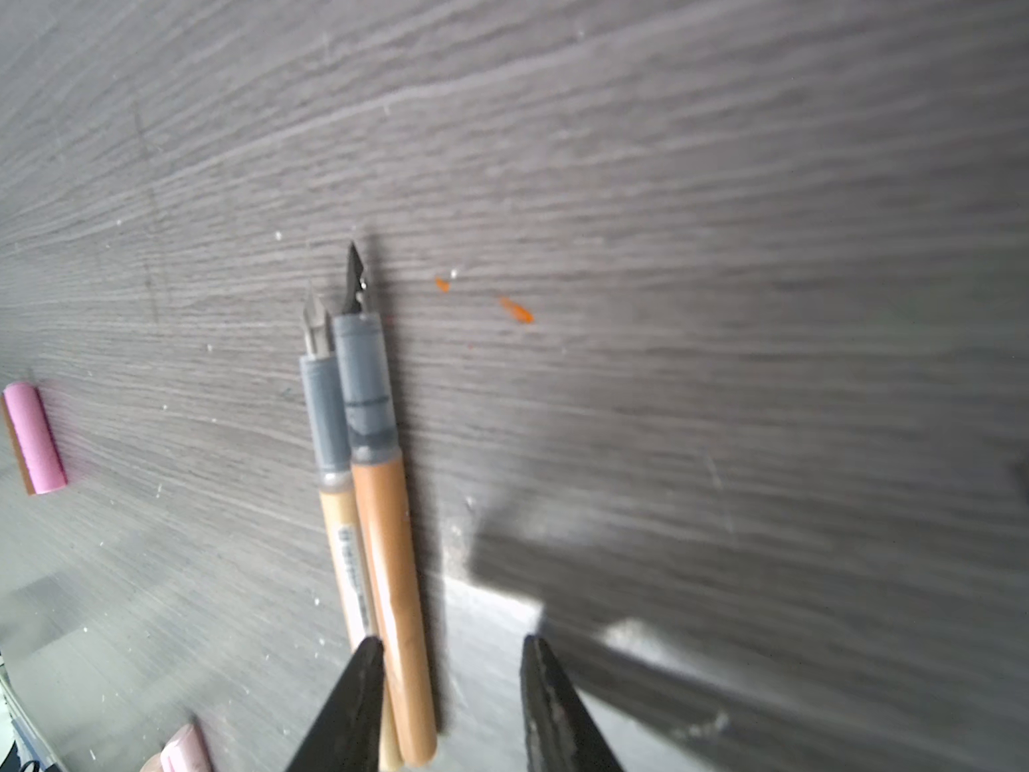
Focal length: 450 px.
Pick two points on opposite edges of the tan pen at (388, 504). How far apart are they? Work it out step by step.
Real span ~ 1.1 cm
Opposite edges: (359, 508), (407, 502)
Apparent span = sqrt((407 - 359)**2 + (508 - 502)**2) = 48 px
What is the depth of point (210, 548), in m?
0.173
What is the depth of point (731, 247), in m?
0.063
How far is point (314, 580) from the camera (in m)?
0.139
